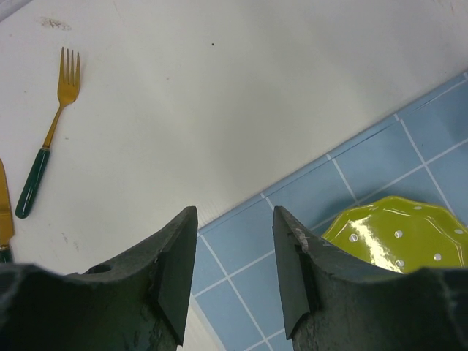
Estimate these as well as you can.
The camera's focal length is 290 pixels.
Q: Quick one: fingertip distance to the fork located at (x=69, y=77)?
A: 276 millimetres
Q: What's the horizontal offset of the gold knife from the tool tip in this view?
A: 259 millimetres left
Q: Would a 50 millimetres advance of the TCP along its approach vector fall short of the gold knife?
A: yes
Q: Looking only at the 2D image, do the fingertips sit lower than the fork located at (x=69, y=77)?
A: yes
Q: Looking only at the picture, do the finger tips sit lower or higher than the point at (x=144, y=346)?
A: higher
